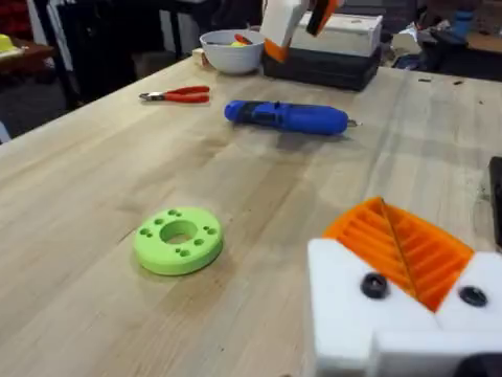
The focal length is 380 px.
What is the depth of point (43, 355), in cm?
30.2
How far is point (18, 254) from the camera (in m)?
0.39
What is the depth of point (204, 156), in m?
0.56
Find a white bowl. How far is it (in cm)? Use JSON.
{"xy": [235, 61], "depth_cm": 82.1}
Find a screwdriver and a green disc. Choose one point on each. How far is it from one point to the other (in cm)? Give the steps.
Screwdriver: at (317, 119), depth ≈ 59.7 cm
Green disc: at (180, 235), depth ≈ 41.5 cm
Offset in the image plane ≈ 22.8 cm
Depth offset = 59.7 - 41.5 = 18.2 cm
Total distance = sqrt(offset in the image plane^2 + depth offset^2) = sqrt(22.8^2 + 18.2^2) = 29.2 cm
